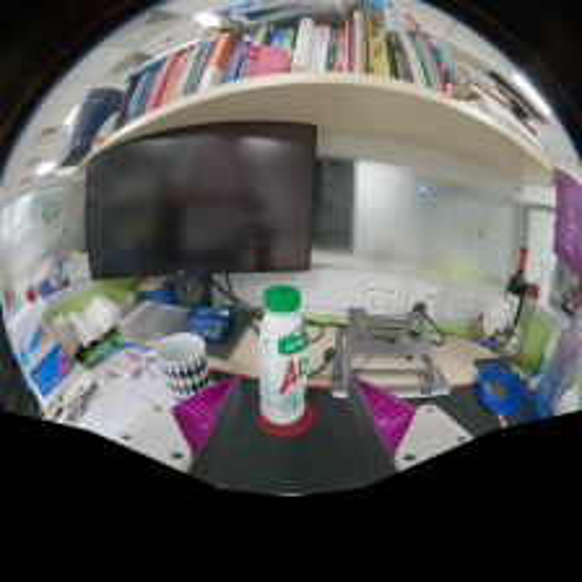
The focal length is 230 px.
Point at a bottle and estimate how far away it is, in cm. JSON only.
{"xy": [287, 362], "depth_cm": 25.6}
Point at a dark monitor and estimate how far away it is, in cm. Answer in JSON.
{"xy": [201, 198], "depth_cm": 40.4}
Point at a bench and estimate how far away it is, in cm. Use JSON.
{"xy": [442, 370], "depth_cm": 38.4}
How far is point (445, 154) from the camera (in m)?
0.37
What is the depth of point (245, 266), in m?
0.47
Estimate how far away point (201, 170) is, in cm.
38.1
